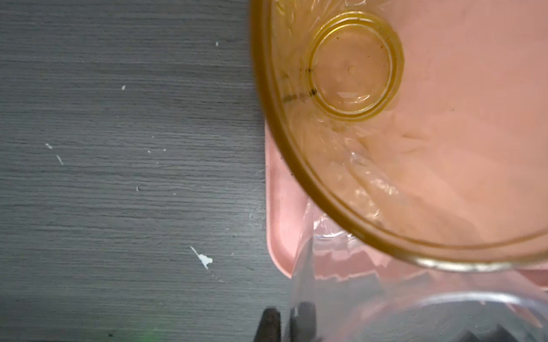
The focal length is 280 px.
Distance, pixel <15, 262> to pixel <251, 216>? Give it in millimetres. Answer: 189mm
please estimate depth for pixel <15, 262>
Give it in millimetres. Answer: 229mm
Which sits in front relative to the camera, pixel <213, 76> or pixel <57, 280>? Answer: pixel <213, 76>
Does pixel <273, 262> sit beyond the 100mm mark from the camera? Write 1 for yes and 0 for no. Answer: 1
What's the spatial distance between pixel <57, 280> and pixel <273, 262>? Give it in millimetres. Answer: 172mm
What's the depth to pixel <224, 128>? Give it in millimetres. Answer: 193mm
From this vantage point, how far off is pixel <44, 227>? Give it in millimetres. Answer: 220mm
